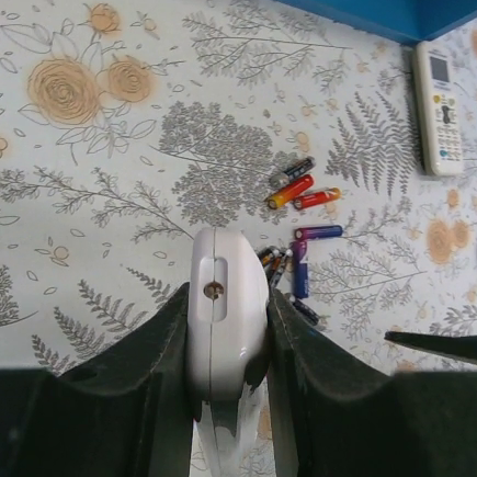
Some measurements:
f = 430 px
<question>Measure longest side of the white remote @ <436, 102>. (in cm) Roughly is fine. Don't use digits.</question>
<answer>Thirteen centimetres.</answer>
